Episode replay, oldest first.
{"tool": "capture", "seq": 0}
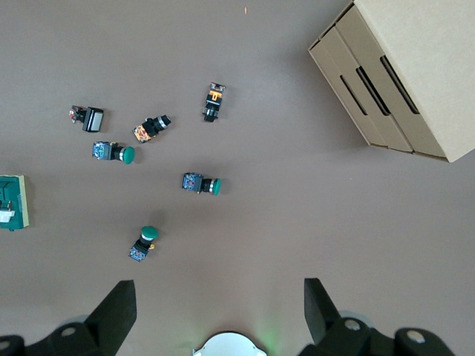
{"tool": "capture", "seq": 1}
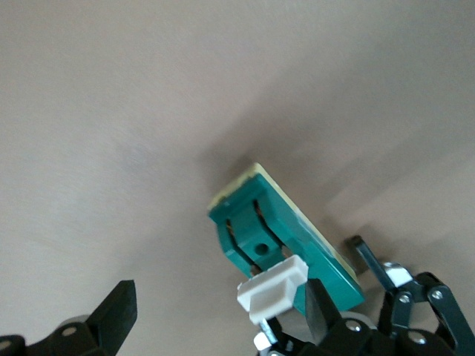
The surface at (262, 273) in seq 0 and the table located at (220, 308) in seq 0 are 14.0 centimetres apart.
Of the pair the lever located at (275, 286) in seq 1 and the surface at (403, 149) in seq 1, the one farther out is the surface at (403, 149) in seq 1.
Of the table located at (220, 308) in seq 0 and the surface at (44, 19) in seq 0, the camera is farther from the table located at (220, 308) in seq 0.
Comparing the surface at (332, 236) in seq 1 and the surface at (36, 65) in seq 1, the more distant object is the surface at (332, 236) in seq 1.
